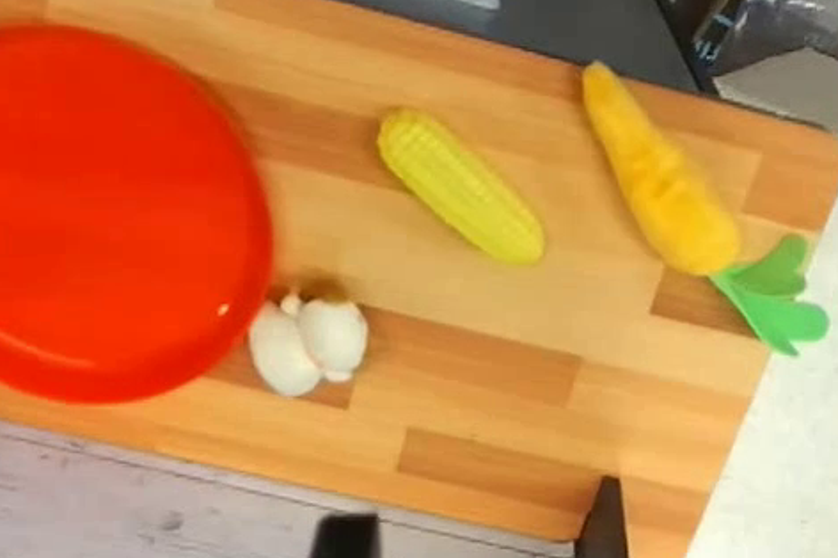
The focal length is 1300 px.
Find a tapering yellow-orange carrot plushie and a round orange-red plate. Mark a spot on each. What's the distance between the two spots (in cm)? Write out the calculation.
Tapering yellow-orange carrot plushie: pixel (657, 183), depth ≈ 56.7 cm
Round orange-red plate: pixel (66, 210), depth ≈ 60.1 cm
Offset in the image plane ≈ 26.9 cm
Depth offset = 60.1 − 56.7 = 3.4 cm
Distance = √(offset in the image plane² + depth offset²) = √(26.9² + 3.4²) = 27.1 cm
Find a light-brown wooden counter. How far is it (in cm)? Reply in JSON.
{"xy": [522, 361], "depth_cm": 63.9}
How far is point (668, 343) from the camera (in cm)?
63.3
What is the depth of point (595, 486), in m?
0.674
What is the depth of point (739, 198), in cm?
59.5
